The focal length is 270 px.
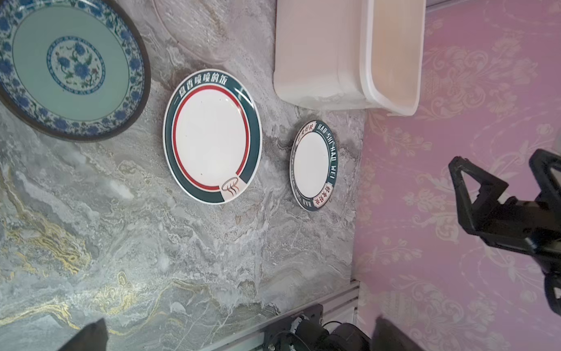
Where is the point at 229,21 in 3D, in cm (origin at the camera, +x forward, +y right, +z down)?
(41.6, -8.1, -22.1)

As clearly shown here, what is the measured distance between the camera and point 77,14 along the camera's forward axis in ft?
0.835

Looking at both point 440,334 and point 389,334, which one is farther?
point 440,334

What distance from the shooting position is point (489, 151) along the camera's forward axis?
0.706 metres

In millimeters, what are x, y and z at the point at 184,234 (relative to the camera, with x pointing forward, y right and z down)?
(376, -139, 79)

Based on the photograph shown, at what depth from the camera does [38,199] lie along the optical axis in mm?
240

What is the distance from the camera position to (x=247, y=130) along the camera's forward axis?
449 millimetres

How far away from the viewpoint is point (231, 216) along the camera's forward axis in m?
0.444

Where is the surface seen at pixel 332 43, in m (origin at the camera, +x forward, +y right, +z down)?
(0.423, 0.073, -0.182)

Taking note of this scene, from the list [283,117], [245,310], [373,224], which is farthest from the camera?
[373,224]

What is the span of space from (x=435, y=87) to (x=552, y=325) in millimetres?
528

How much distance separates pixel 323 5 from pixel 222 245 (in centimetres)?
37.9

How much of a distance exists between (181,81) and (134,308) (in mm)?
285

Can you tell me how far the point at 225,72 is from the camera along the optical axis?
0.395 meters

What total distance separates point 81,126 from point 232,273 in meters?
0.307

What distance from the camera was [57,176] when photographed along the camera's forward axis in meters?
0.251

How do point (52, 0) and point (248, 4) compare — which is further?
point (248, 4)

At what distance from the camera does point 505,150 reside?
2.265 feet

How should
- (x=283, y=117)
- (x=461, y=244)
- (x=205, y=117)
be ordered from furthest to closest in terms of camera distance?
1. (x=461, y=244)
2. (x=283, y=117)
3. (x=205, y=117)

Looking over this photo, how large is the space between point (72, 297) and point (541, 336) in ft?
2.786

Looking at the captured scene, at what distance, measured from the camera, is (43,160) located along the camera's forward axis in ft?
0.793

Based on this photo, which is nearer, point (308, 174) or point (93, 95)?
point (93, 95)

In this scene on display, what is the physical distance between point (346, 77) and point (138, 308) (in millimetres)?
407
